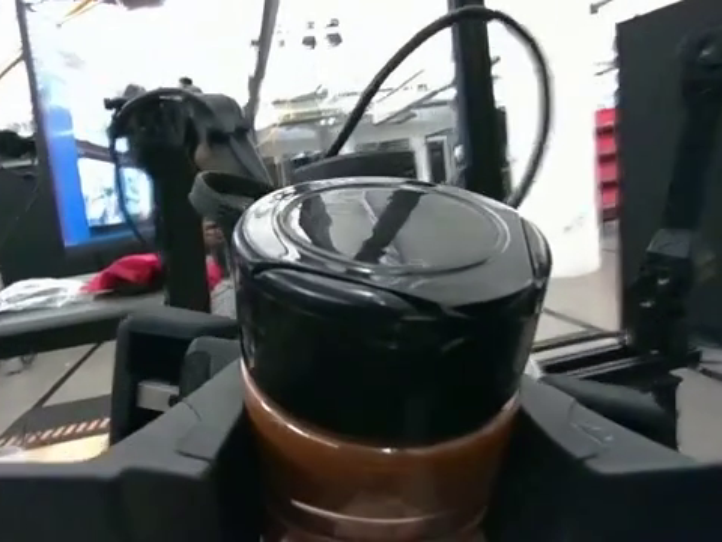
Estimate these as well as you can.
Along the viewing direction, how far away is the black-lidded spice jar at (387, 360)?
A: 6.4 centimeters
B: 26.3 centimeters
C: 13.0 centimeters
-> A
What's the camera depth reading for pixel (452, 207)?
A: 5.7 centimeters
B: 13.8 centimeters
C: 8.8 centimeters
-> C
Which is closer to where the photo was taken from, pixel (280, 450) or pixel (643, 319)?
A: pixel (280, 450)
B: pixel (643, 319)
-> A
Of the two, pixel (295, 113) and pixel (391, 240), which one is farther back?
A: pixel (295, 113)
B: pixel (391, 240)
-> A
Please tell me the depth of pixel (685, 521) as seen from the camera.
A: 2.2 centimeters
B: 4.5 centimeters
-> B
